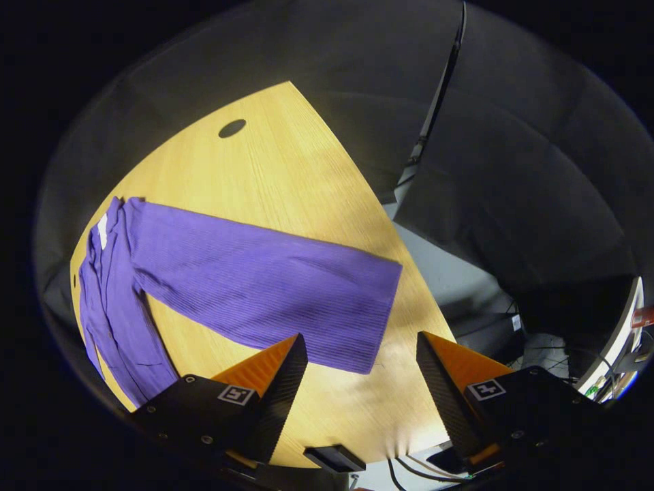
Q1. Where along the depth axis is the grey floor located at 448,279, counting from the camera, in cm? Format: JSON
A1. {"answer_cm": 99.7}

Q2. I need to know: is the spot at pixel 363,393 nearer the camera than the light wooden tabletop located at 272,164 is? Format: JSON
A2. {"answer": true}

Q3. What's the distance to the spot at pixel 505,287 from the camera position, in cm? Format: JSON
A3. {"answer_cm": 76.5}

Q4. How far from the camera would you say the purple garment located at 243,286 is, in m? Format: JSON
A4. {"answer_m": 0.203}

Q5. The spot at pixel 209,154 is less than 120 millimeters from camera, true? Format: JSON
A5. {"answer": false}

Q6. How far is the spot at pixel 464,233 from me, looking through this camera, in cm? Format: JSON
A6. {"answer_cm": 73.9}

